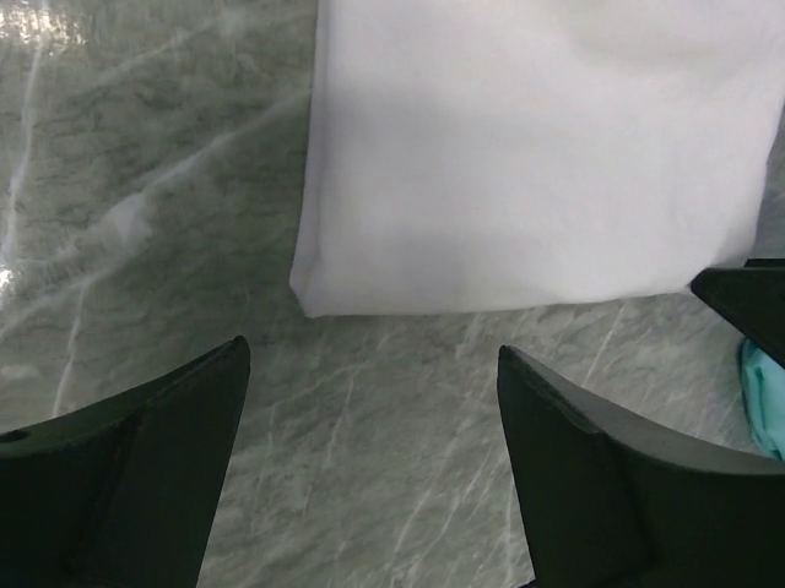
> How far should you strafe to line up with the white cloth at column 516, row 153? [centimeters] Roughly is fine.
Roughly 5 centimeters right for the white cloth at column 516, row 153.
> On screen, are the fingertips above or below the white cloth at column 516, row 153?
The fingertips appear below the white cloth at column 516, row 153 in the image.
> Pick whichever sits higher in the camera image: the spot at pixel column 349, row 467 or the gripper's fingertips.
In the camera image, the gripper's fingertips appear higher than the spot at pixel column 349, row 467.
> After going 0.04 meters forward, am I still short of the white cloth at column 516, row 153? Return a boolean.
true
